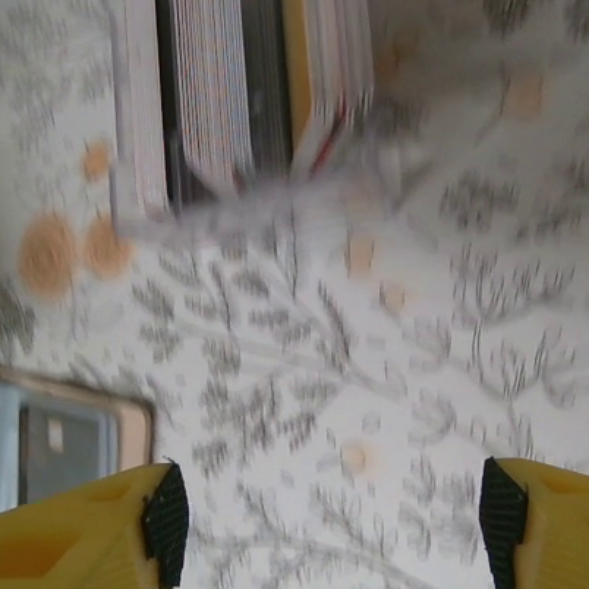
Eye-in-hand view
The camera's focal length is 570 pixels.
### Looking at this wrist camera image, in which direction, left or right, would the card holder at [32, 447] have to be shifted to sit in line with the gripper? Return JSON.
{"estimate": "right"}

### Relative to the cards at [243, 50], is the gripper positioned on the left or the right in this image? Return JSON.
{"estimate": "right"}

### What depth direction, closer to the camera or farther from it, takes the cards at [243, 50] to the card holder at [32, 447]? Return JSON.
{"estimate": "farther"}

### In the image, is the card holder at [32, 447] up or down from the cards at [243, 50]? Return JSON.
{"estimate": "down"}

